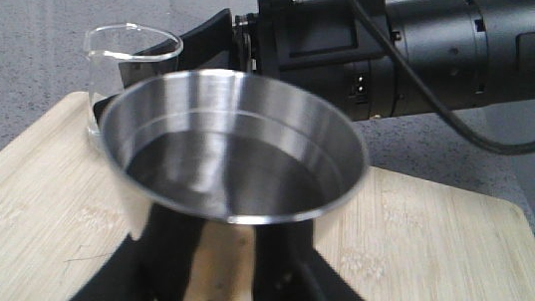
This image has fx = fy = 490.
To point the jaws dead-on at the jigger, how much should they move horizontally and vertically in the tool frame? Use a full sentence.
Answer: In the plane at right angles to the fingers, the tool must move to align with the jigger by 5 millimeters to the right and 22 millimeters up.
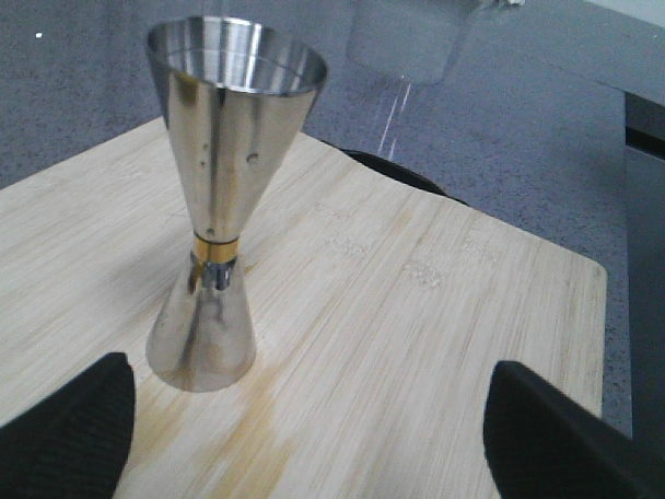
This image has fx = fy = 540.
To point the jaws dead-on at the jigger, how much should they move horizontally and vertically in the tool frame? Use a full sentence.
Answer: In the plane at right angles to the fingers, the tool must move to align with the jigger by 18 millimeters to the left and 56 millimeters up.
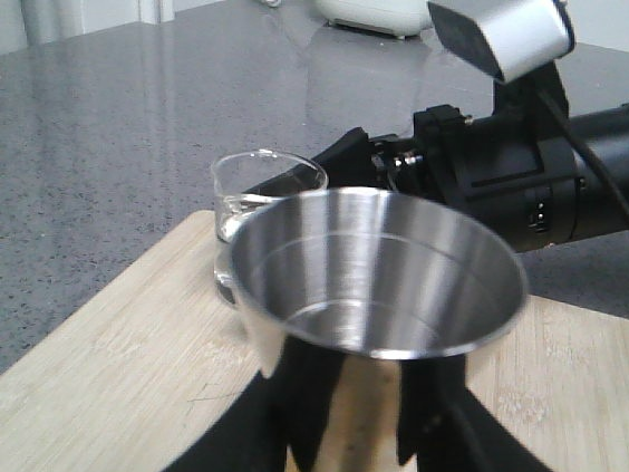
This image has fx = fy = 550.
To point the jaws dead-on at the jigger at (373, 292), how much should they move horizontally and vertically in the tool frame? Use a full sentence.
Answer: In the plane at right angles to the fingers, the tool must move to align with the jigger by 4 millimeters to the right and 22 millimeters up.
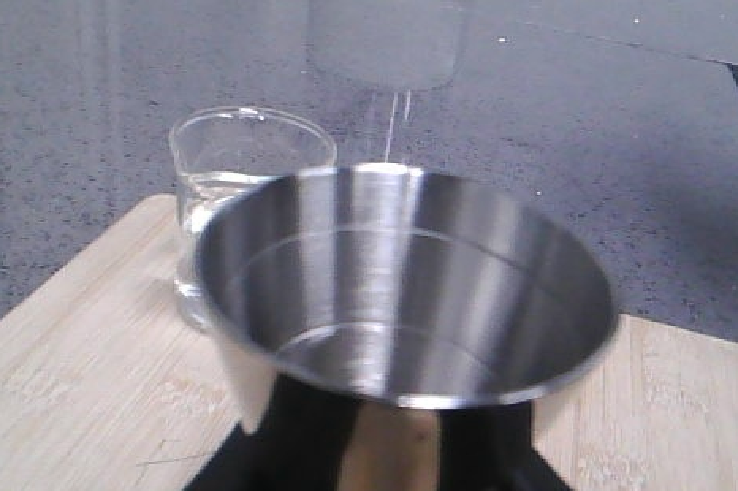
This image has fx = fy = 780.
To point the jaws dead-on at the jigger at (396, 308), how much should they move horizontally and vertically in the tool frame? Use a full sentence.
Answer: In the plane at right angles to the fingers, the tool must move to align with the jigger by 3 millimeters to the right and 23 millimeters up.
